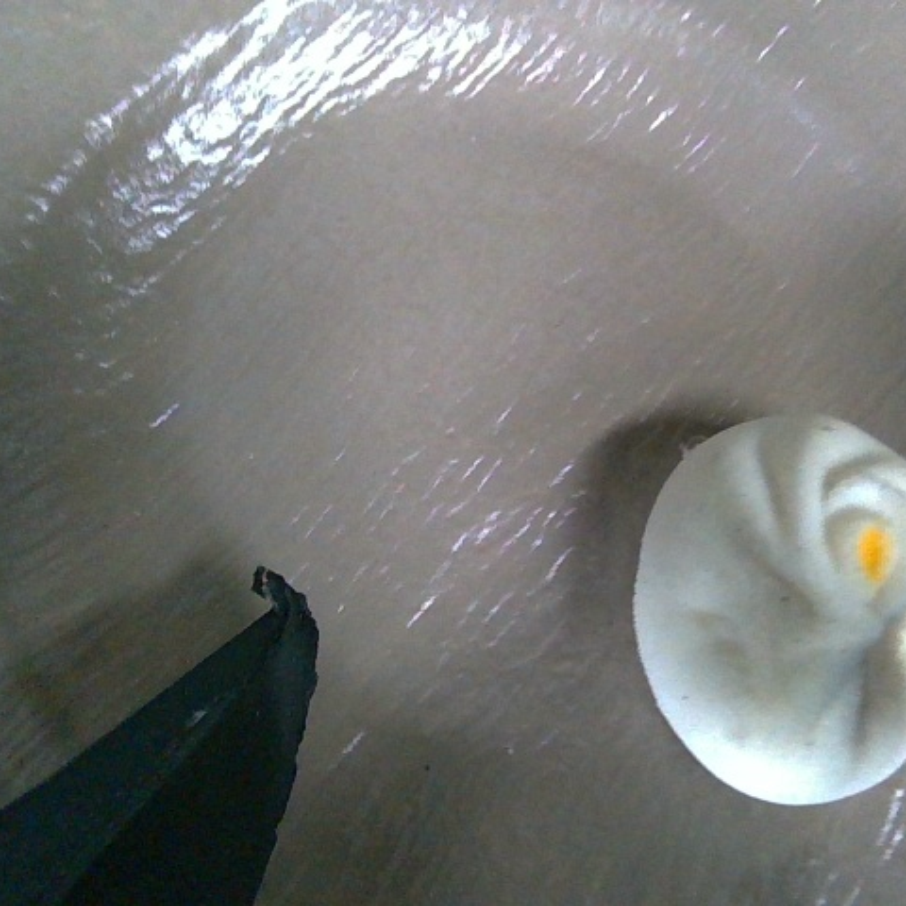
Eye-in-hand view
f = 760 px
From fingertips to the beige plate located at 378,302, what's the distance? Roughly 62 mm.
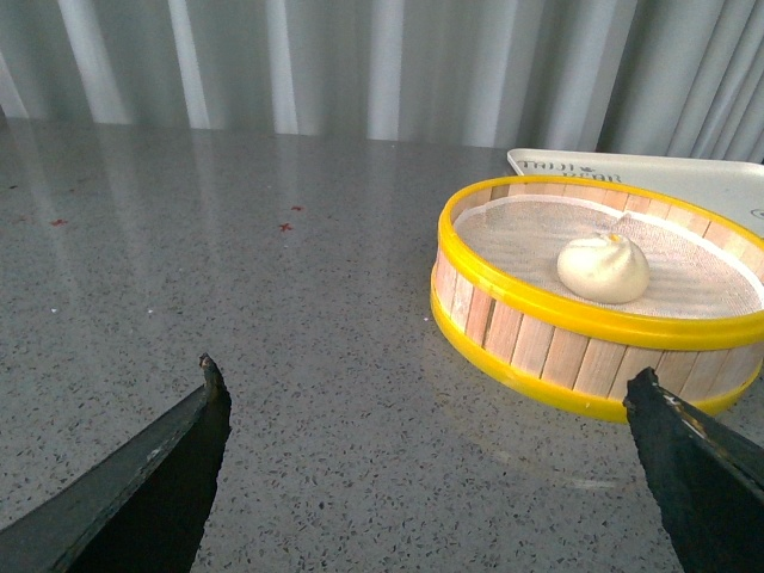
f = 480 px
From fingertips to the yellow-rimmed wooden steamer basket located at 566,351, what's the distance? Roughly 177 mm.
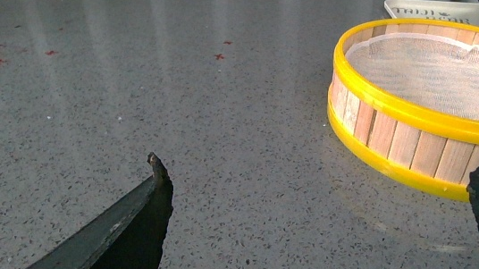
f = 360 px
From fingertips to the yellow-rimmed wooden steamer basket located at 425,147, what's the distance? Roughly 180 mm.
